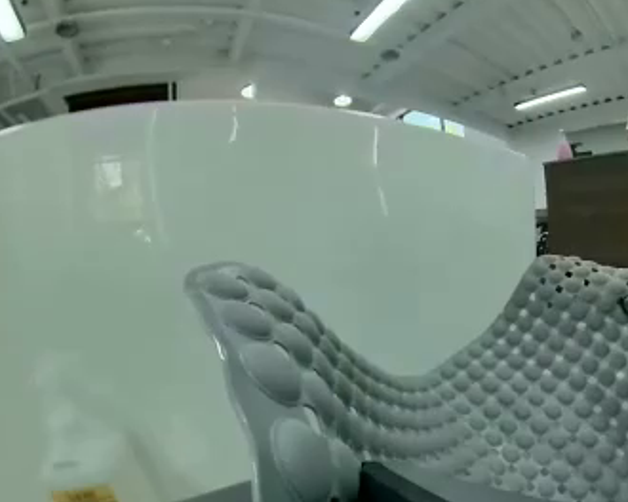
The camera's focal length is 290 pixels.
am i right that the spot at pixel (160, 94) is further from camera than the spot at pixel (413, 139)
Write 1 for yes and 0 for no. 1
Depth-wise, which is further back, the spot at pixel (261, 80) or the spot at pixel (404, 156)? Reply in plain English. The farther one is the spot at pixel (261, 80).
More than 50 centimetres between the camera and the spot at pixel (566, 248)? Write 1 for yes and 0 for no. 1
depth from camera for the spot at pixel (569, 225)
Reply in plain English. I'd say 106.1 centimetres.
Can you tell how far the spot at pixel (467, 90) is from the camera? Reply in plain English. 421.2 centimetres from the camera.
